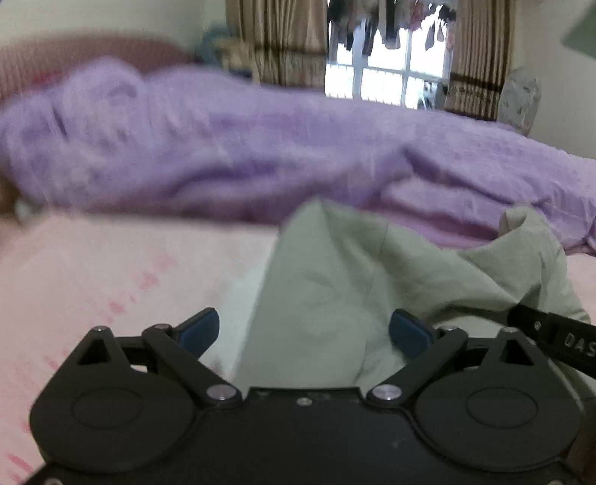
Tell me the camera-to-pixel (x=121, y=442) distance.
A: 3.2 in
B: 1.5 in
B: 1.5 in
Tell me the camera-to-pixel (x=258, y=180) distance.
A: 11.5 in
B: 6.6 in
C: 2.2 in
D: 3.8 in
A: 11.5 in
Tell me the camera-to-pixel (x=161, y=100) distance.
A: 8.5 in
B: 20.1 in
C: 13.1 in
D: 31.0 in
B: 20.1 in
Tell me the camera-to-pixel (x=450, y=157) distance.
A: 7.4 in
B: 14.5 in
B: 14.5 in
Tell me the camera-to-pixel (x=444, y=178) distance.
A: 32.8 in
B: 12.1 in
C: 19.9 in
B: 12.1 in
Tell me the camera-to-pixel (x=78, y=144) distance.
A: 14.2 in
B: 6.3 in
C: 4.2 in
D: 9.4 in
A: 14.2 in
